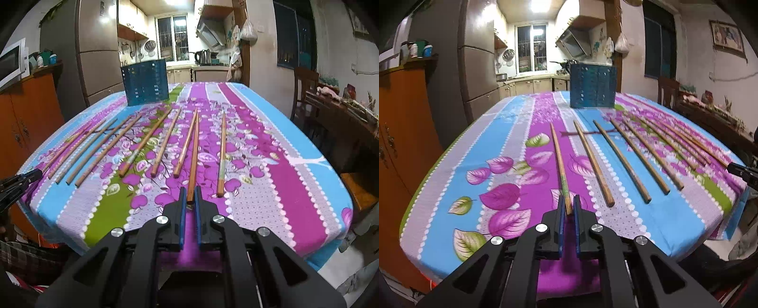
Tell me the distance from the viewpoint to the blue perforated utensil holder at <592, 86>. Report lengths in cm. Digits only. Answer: 38.4
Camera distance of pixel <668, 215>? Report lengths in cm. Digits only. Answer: 12.0
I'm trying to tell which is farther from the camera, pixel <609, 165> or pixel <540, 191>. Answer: pixel <609, 165>
